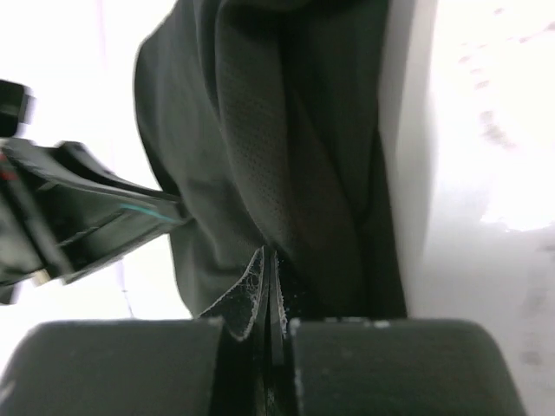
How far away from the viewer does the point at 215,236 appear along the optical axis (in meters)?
0.18

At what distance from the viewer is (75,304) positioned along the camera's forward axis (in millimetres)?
737

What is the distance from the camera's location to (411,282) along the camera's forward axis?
101 millimetres

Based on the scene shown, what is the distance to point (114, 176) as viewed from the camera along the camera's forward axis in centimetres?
25.6

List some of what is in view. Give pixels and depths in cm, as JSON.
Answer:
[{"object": "black t-shirt", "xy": [260, 129], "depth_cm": 12.1}]

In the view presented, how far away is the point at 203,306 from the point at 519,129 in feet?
0.59

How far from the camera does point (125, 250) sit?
22.2 cm

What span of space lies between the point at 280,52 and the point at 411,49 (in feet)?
0.17

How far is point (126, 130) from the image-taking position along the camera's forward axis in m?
0.48

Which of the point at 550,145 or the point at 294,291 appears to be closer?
the point at 550,145

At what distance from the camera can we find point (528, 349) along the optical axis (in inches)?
3.00

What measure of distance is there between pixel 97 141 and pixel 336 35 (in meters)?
0.66

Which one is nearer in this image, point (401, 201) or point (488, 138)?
point (488, 138)

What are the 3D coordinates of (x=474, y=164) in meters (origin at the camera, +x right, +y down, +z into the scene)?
(0.048, -0.011, 0.082)

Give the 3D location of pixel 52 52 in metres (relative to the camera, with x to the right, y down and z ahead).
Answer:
(-0.388, -0.272, 0.582)

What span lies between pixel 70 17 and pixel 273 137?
0.66 meters

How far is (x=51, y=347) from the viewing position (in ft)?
0.10

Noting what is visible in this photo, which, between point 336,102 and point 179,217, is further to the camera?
point 179,217
